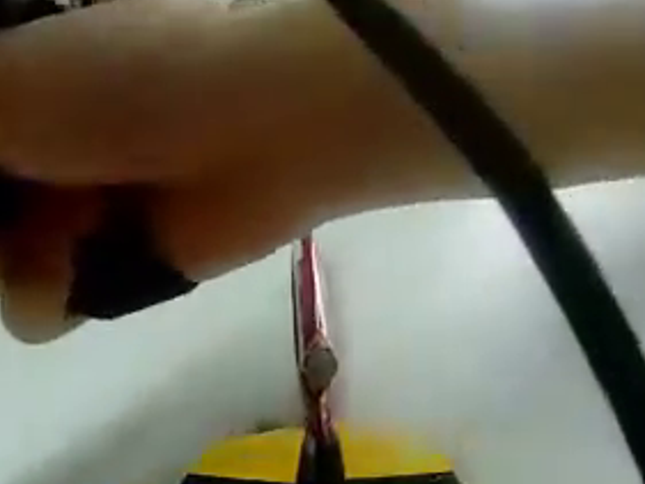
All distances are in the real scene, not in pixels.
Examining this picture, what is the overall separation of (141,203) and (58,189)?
0.02 metres

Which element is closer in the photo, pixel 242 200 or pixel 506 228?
pixel 242 200

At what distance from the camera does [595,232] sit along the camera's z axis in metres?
0.20

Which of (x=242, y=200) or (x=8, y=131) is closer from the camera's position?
(x=8, y=131)

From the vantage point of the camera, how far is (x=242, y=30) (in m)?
0.08

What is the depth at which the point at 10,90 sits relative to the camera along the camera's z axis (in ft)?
0.23

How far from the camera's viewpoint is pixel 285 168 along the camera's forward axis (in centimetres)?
9.4

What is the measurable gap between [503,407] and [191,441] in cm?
9.5

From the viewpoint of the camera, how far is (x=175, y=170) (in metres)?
0.09

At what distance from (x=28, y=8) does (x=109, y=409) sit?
0.453ft

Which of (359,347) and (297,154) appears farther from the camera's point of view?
(359,347)

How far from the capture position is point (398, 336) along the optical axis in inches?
6.71

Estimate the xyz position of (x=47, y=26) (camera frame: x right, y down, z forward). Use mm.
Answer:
(-52, -39, 73)

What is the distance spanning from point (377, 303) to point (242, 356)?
0.06 metres

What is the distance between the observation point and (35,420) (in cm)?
15.9

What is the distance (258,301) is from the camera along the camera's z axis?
0.22 metres

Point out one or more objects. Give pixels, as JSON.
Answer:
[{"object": "black cable", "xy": [581, 297]}]

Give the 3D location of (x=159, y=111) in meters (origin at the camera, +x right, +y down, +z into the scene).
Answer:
(-0.029, -0.023, 0.081)
